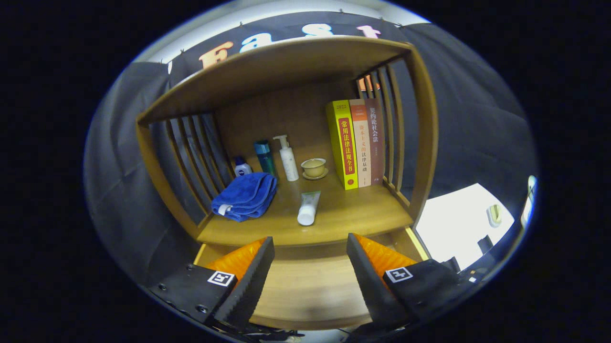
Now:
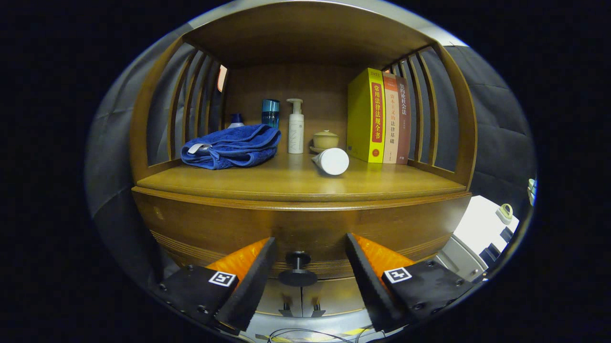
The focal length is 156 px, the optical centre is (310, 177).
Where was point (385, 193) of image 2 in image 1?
[331, 241]
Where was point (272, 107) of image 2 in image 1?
[263, 150]
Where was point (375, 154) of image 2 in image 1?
[350, 183]
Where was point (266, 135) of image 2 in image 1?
[265, 186]
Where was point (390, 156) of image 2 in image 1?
[364, 181]
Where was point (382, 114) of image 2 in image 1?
[352, 149]
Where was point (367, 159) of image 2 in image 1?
[344, 187]
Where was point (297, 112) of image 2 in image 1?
[285, 147]
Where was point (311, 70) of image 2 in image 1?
[285, 99]
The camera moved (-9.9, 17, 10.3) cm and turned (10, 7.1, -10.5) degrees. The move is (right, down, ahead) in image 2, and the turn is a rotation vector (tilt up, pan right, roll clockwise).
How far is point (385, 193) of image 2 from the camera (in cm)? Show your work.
In image 1: (331, 241)
Lens distortion: too large to triangulate
Depth ≈ 14.6 cm
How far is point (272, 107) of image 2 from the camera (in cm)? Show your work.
In image 1: (263, 150)
Lens distortion: too large to triangulate
Depth ≈ 39.2 cm
